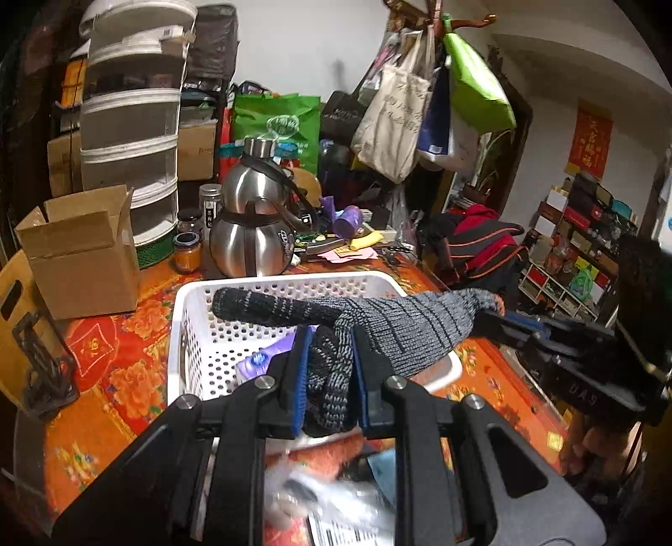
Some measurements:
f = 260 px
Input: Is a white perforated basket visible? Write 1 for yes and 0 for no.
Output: 1
